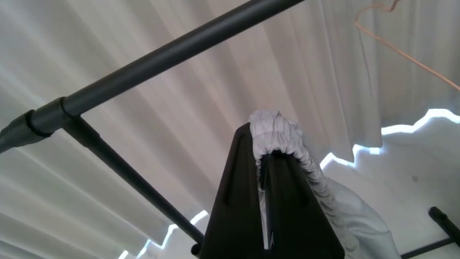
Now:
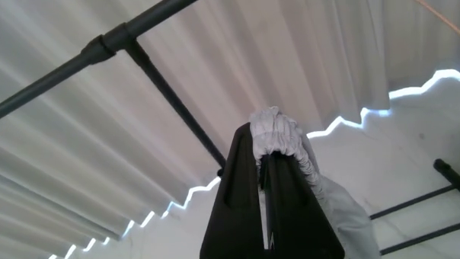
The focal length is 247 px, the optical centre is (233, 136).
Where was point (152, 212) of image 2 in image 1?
[126, 252]
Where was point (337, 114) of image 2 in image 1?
[328, 151]
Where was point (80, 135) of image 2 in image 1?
[44, 171]
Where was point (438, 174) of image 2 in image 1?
[434, 224]
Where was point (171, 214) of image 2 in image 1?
[149, 253]
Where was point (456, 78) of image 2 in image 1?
[449, 118]
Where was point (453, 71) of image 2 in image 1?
[446, 111]
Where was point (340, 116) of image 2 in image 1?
[331, 153]
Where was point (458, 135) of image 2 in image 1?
[454, 180]
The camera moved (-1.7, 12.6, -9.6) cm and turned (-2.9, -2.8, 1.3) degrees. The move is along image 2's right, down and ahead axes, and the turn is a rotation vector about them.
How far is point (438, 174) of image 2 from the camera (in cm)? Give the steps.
In image 1: (434, 224)
Lens distortion: small
With the camera's turn undone = (434, 224) rotated by (2.9, 2.8, -1.3) degrees = (453, 209)
Disparity in y = 209 - 174 = 35 px
Pixels from centre = 209 - 136 = 73 px
Depth = (focal length × move down - pixels from centre × move ahead) / disparity = (247 × 12.6 - 73 × (-9.6)) / 35 = (3112.2 - (-700.8)) / 35 = 3813 / 35 = 108.9 cm
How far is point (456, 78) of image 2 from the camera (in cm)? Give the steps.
In image 1: (449, 118)
Lens distortion: small
With the camera's turn undone = (449, 118) rotated by (2.9, 2.8, -1.3) degrees = (472, 99)
Disparity in y = 99 - 78 = 21 px
Pixels from centre = 99 - 136 = -37 px
Depth = (focal length × move down - pixels from centre × move ahead) / disparity = (247 × 12.6 - (-37) × (-9.6)) / 21 = (3112.2 - 355.2) / 21 = 2757 / 21 = 131.3 cm
